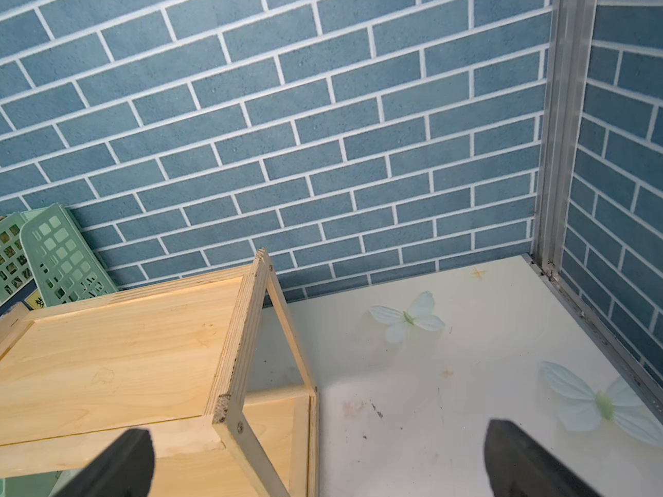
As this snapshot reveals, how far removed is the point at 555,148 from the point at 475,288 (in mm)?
223

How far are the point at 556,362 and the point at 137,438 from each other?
50.2 cm

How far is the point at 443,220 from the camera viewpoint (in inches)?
23.75

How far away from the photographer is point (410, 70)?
475 mm

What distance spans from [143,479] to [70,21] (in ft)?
1.79

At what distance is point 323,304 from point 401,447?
0.27m

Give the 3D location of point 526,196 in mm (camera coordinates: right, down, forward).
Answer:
(317, -81, 589)

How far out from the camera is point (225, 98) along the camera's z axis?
477 millimetres

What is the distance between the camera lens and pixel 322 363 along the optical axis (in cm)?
52.4

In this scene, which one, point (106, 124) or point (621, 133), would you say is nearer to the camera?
point (621, 133)

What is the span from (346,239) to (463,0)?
0.35 meters

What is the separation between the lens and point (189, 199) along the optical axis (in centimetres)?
55.4

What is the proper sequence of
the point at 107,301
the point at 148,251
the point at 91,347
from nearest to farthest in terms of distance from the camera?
the point at 91,347
the point at 107,301
the point at 148,251

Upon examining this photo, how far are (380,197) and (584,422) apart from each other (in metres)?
0.36

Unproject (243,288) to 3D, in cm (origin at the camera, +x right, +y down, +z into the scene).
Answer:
(-8.4, 3.5, 32.6)

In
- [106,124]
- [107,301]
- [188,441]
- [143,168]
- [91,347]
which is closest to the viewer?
[188,441]

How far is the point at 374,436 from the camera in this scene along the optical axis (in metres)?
0.43

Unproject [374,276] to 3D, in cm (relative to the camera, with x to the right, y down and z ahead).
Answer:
(7.8, 4.9, 65.8)

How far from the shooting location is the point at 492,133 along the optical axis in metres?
0.53

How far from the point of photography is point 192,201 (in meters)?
0.56

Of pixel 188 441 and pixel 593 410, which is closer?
pixel 188 441

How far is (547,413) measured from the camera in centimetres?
40.9

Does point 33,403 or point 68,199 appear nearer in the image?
point 33,403
